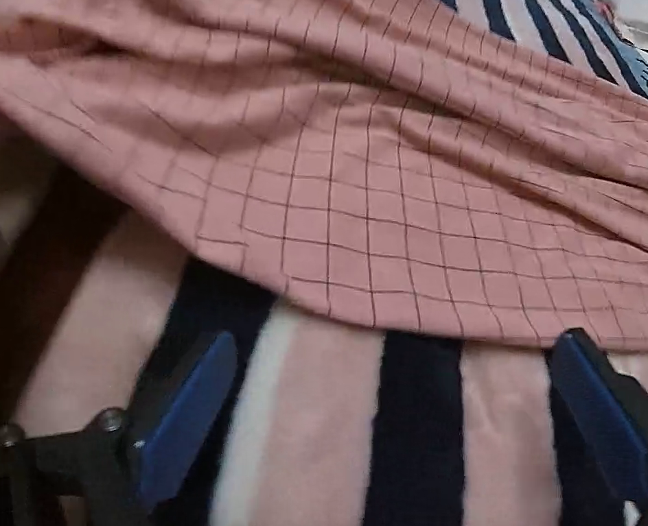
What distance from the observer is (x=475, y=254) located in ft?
0.545

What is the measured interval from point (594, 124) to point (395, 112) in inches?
5.66

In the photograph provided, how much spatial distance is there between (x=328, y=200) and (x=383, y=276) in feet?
0.128

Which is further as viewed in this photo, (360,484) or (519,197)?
(519,197)

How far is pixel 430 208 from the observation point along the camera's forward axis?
0.176m

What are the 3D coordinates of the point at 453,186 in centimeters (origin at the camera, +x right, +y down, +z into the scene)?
(6.0, -3.5, 18.7)

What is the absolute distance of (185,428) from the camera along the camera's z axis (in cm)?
8.5

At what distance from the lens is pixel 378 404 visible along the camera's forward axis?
124mm

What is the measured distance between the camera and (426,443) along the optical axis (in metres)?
0.119

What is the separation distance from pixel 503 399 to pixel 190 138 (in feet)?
0.490

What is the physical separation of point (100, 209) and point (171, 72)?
7.5cm

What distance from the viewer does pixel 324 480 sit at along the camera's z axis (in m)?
0.108

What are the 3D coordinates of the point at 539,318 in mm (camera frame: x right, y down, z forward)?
(85, 24, 152)

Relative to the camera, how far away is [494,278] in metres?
0.161

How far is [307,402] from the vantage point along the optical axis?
0.121m

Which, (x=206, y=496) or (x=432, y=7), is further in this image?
(x=432, y=7)

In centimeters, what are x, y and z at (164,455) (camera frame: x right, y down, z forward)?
(-3.3, 3.9, 7.5)

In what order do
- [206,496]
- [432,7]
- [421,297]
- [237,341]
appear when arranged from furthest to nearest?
1. [432,7]
2. [421,297]
3. [237,341]
4. [206,496]

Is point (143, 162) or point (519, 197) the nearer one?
point (143, 162)

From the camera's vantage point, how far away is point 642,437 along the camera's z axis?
2.36 inches

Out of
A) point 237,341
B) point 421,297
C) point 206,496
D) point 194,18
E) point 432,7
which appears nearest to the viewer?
point 206,496

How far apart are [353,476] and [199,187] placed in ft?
0.350

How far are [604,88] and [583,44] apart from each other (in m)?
0.211
